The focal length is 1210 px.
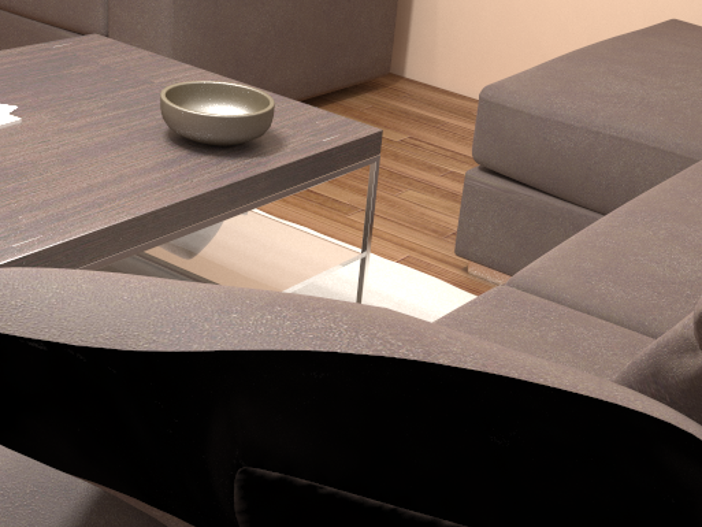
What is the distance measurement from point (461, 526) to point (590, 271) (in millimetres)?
825

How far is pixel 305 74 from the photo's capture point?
4.35 metres

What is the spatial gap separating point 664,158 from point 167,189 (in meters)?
1.26

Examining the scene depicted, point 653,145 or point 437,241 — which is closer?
point 653,145

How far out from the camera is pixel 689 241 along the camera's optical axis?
7.15ft

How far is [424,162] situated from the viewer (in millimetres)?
4123

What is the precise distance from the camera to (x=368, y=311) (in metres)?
1.00

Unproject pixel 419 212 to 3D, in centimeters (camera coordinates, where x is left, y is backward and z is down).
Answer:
(-21, -371, -15)

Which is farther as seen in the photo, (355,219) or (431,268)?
(355,219)

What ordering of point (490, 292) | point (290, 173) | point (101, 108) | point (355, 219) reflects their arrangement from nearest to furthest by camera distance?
point (490, 292) < point (290, 173) < point (101, 108) < point (355, 219)

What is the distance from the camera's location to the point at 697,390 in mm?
1079

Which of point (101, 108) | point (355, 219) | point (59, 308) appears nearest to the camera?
point (59, 308)

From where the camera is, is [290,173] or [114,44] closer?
[290,173]

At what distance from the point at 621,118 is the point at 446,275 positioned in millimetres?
675

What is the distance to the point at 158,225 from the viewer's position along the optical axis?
2.13 meters

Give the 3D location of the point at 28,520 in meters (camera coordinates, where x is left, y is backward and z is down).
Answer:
(0.26, -1.00, 0.21)

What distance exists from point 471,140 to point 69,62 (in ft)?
6.21

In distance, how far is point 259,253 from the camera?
268 centimetres

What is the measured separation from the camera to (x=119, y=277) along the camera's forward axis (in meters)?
1.02

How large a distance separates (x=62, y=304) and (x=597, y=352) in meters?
1.03

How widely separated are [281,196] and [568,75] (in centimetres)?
112

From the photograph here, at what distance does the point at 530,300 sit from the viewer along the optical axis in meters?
1.94

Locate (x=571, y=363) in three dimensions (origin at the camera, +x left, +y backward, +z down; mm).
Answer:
(-319, -1732, 144)
